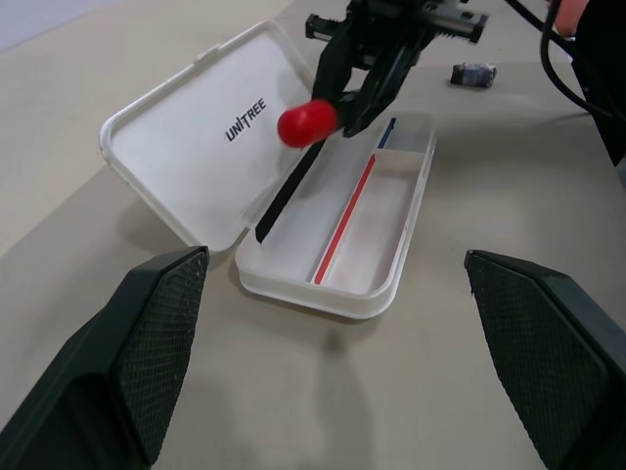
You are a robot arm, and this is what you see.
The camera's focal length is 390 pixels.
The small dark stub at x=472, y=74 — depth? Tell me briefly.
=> It's 0.363 meters away.
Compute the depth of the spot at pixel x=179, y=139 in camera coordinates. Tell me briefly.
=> The camera is 0.216 meters from the spot at pixel x=179, y=139.
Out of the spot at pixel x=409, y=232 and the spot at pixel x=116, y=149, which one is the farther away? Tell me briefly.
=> The spot at pixel x=409, y=232, I'd say.
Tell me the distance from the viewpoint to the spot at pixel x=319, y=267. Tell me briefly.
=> Approximately 0.214 meters.
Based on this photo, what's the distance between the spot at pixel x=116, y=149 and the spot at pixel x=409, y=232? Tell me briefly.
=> approx 0.163 meters
